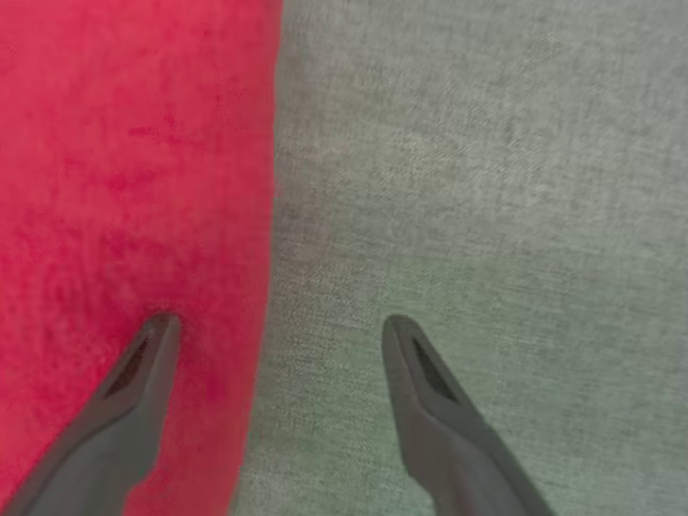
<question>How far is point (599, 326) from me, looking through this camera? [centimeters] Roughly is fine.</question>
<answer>14 centimeters or so.</answer>
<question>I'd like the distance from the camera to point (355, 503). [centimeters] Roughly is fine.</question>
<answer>It's 14 centimeters away.</answer>
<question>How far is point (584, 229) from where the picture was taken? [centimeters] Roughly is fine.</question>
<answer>Roughly 14 centimeters from the viewpoint.</answer>
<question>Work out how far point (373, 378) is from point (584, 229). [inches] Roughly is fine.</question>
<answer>My estimate is 3 inches.</answer>
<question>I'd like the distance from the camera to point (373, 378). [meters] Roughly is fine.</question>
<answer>0.14 meters from the camera.</answer>
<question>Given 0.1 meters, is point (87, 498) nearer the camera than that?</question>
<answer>Yes</answer>
